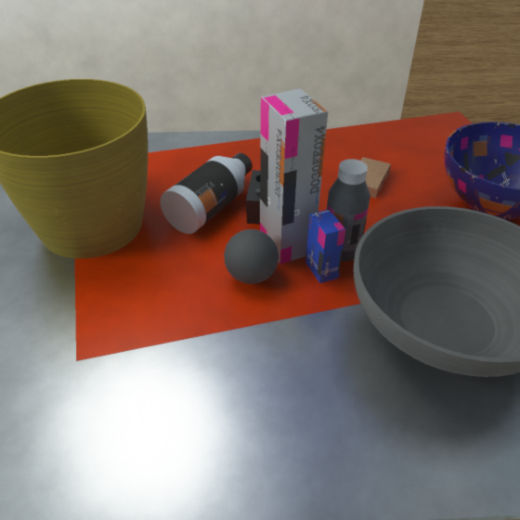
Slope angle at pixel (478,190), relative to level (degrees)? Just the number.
77
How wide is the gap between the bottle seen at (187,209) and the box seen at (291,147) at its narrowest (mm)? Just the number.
57
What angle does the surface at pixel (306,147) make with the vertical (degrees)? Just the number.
0
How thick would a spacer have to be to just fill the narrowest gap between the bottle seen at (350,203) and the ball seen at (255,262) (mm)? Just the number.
66
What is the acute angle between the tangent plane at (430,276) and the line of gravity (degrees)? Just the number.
60
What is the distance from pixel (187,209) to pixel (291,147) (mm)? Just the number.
171
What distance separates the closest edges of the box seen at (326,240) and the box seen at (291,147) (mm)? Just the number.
10
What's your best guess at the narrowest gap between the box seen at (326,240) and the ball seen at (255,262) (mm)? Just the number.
37
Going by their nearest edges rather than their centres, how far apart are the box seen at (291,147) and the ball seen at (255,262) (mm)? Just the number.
8
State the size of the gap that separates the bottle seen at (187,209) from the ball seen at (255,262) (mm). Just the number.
60
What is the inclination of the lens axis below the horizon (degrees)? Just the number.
43
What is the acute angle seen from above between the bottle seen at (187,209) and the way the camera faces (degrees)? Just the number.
34
